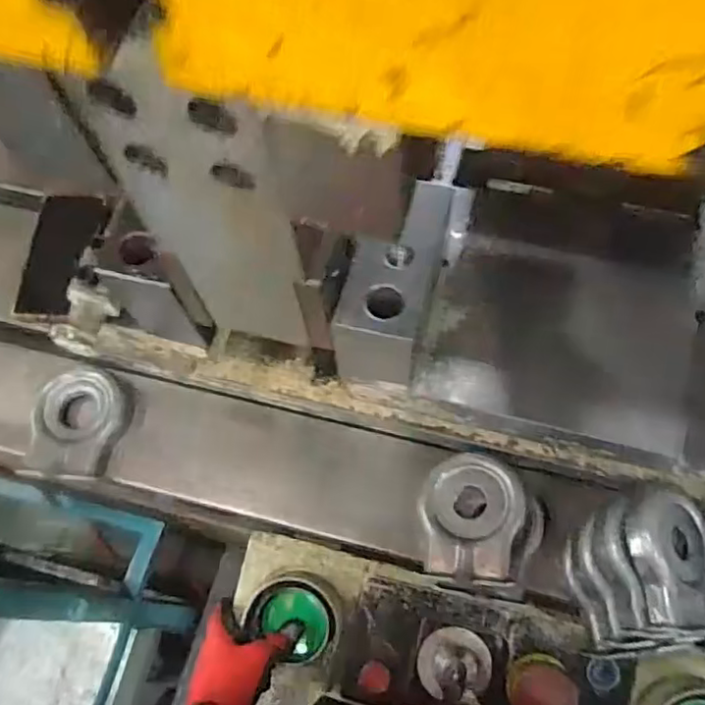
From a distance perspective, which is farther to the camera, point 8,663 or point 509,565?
point 8,663

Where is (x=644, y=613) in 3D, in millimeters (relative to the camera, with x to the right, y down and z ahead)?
(237, 212, 494)

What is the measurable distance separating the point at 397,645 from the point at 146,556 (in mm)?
557

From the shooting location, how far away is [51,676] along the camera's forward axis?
3.008ft

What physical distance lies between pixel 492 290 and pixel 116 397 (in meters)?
0.381

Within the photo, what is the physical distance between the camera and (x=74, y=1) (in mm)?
190

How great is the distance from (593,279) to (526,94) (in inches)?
15.87

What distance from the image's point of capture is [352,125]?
0.882 ft

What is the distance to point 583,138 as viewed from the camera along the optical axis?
18.0 cm

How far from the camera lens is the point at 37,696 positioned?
2.969 feet

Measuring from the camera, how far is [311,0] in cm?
16.5

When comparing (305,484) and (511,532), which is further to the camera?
(305,484)

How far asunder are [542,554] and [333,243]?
14.45 inches

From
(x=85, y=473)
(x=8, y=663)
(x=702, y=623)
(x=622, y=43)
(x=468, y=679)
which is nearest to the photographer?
(x=622, y=43)

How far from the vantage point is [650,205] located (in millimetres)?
557

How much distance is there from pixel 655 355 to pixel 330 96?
0.437 metres

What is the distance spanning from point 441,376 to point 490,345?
5.0 centimetres

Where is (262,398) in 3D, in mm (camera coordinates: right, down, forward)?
(-88, 49, 633)

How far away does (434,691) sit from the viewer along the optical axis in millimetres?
552

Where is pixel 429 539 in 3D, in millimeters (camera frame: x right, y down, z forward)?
(70, 171, 561)

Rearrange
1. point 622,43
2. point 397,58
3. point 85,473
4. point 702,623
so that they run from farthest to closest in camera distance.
1. point 85,473
2. point 702,623
3. point 397,58
4. point 622,43

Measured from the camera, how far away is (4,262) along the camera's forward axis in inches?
28.34

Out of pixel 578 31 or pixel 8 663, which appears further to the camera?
pixel 8 663
